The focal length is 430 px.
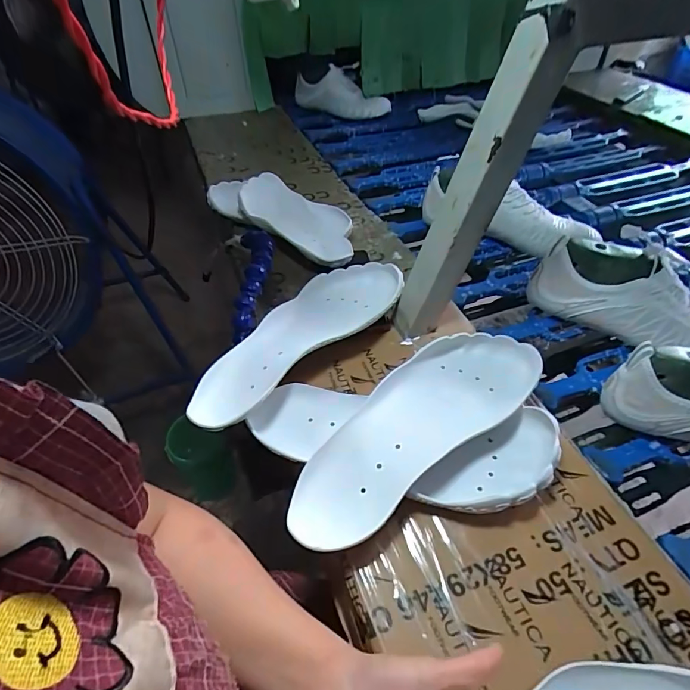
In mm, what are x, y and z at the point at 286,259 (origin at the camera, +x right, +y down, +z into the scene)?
(-85, -123, 621)

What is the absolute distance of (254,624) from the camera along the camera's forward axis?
25.5 cm

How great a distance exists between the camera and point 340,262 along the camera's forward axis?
0.58 meters

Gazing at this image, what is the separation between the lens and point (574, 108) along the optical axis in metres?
1.27

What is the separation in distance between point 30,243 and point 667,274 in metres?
1.07

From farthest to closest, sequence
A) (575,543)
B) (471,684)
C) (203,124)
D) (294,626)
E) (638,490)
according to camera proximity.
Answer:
(203,124), (638,490), (575,543), (294,626), (471,684)

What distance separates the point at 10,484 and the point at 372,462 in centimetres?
26.6

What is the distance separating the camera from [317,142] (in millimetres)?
1065

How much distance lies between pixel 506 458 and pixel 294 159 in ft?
2.51

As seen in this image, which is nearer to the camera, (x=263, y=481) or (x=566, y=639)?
(x=566, y=639)

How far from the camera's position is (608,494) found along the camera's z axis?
1.230 ft

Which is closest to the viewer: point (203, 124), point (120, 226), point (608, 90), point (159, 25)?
point (159, 25)

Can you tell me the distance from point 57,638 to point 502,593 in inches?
11.48

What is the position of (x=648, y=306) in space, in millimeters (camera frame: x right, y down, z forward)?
(371, -47, 526)

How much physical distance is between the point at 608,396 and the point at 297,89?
108.4 centimetres

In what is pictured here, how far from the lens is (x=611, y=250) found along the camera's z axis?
53.9 cm

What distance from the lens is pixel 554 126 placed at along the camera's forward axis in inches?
48.12

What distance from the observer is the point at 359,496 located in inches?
13.73

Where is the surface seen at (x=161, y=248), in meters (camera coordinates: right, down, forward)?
(-0.691, -0.363, 1.622)

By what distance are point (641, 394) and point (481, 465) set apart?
201 millimetres

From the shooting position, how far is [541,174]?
983 millimetres

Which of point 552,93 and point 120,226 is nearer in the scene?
point 552,93

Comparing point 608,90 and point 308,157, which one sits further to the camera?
point 608,90
